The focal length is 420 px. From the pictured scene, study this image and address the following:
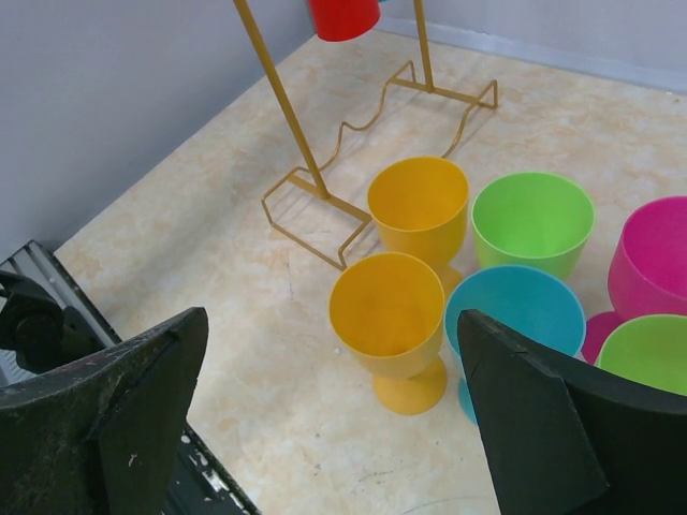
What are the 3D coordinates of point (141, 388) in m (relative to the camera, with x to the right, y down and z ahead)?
(-0.048, 0.031, 0.100)

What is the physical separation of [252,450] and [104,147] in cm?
59.6

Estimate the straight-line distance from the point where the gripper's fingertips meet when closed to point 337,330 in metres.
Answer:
0.150

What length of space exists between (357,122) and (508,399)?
62.1cm

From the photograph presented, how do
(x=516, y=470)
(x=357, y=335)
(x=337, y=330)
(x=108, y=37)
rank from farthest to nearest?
(x=108, y=37) → (x=357, y=335) → (x=337, y=330) → (x=516, y=470)

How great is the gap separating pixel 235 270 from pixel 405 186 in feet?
0.933

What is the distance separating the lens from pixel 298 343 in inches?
18.87

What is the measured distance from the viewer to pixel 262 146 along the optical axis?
0.702m

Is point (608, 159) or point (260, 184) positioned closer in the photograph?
point (608, 159)

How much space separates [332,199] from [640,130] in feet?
1.314

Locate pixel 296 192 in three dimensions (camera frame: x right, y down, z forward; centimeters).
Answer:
(-6.8, -10.1, 61.9)

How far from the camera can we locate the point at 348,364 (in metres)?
0.450

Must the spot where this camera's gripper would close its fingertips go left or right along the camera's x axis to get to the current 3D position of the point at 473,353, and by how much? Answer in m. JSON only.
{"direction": "right", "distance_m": 0.046}

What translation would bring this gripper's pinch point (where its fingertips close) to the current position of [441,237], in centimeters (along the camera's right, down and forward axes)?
(8.1, -3.8, 18.1)

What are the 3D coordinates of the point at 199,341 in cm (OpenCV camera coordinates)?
(-4.9, 2.8, 14.3)

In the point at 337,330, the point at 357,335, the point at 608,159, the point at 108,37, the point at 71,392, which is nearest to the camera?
the point at 71,392

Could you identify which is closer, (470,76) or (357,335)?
(357,335)

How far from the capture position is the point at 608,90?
57.9 cm

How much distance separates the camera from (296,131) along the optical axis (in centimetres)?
44.9

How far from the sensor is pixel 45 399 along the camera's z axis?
0.072m

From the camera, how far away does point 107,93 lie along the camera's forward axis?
699 mm

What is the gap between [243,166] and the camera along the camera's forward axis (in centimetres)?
68.5

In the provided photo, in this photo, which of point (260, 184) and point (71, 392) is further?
point (260, 184)

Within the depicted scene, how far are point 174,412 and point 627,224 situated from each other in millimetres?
297

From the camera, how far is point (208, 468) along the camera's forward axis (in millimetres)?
424

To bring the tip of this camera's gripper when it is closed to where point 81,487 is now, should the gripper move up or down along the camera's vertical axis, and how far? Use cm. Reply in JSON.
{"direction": "down", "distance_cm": 2.2}

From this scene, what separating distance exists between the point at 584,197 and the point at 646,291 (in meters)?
0.078
